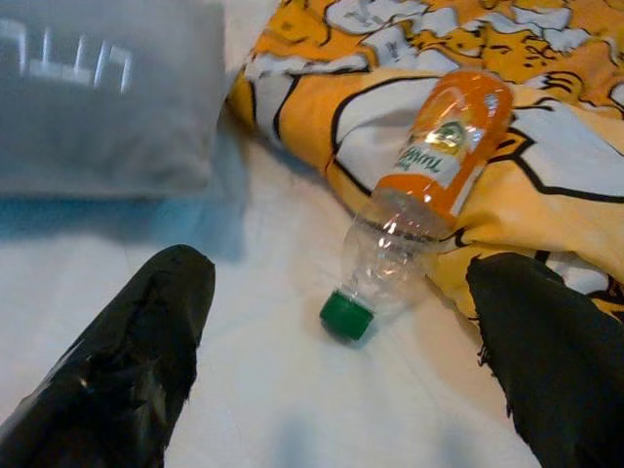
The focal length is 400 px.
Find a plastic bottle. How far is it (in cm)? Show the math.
Location: (410, 212)
Edge pixels: (378, 183), (453, 229)
Apparent size = sqrt((453 - 378)**2 + (229 - 183)**2) = 88 px
True size ~ 5.4 cm
Depth = focal length * true size / apparent size = 400 * 5.4 / 88 = 24.5 cm
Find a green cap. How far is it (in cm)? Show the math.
Location: (345, 317)
Edge pixels: (325, 305), (364, 330)
Apparent size = sqrt((364 - 325)**2 + (330 - 305)**2) = 46 px
True size ~ 2.8 cm
Depth = focal length * true size / apparent size = 400 * 2.8 / 46 = 24.3 cm
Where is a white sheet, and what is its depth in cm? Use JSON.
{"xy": [285, 397], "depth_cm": 22.5}
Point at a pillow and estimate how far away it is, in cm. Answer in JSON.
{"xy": [111, 83], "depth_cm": 21.4}
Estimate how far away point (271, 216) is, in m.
0.313
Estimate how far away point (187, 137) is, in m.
0.228
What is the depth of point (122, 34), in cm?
22.5
